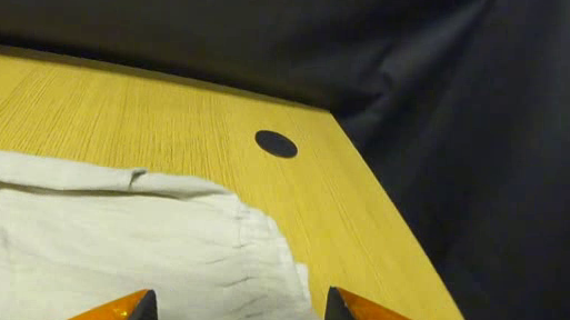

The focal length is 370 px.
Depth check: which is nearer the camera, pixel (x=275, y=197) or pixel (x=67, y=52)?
pixel (x=275, y=197)
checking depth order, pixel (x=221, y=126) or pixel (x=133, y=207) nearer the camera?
pixel (x=133, y=207)
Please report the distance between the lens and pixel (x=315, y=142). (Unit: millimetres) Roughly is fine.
471mm
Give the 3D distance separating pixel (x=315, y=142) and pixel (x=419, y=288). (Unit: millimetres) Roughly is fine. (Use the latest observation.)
251mm
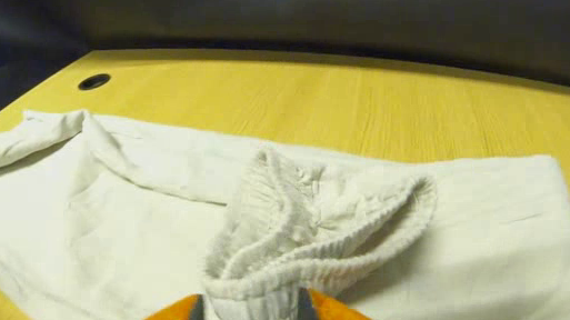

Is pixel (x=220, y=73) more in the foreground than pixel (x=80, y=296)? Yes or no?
no
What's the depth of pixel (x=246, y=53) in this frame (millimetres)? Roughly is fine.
532mm
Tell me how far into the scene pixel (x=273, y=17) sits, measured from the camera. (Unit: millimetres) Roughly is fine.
464mm
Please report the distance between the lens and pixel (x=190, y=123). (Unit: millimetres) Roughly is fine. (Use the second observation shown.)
390mm
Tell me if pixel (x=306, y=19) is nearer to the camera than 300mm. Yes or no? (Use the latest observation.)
no
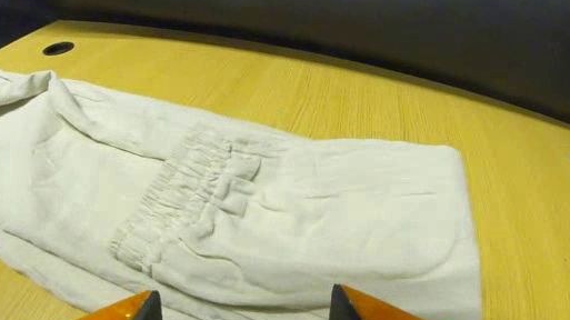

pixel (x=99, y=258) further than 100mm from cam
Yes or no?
yes
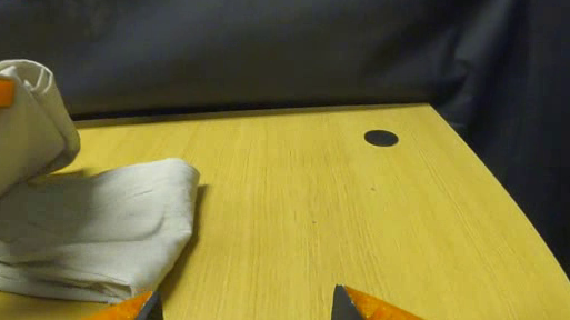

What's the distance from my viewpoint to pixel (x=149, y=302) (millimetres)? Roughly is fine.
127mm
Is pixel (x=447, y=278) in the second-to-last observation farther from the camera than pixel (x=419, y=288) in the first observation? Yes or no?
no
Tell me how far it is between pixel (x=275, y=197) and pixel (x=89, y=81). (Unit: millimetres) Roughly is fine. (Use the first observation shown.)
263mm
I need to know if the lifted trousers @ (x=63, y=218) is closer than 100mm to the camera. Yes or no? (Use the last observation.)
no
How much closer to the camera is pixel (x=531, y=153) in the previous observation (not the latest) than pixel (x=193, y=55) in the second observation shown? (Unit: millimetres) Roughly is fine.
134mm
